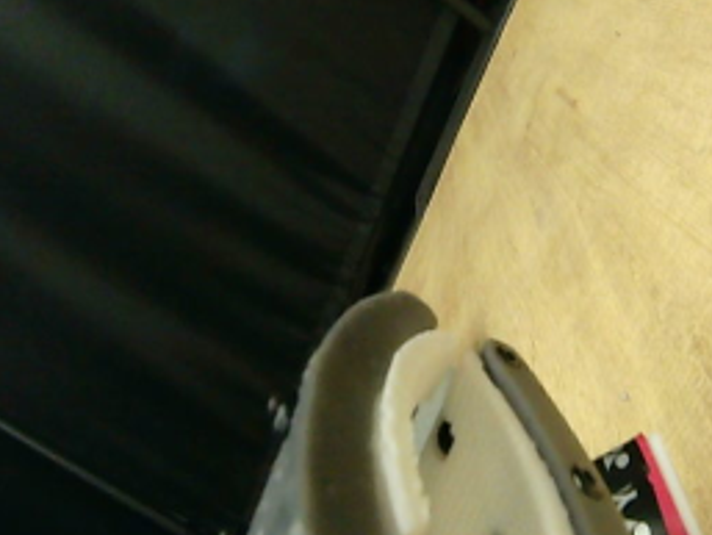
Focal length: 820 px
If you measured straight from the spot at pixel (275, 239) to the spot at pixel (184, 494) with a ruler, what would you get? 235 millimetres.
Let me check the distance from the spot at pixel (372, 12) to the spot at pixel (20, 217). 328 millimetres.
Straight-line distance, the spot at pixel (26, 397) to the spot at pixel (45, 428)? 31 millimetres.
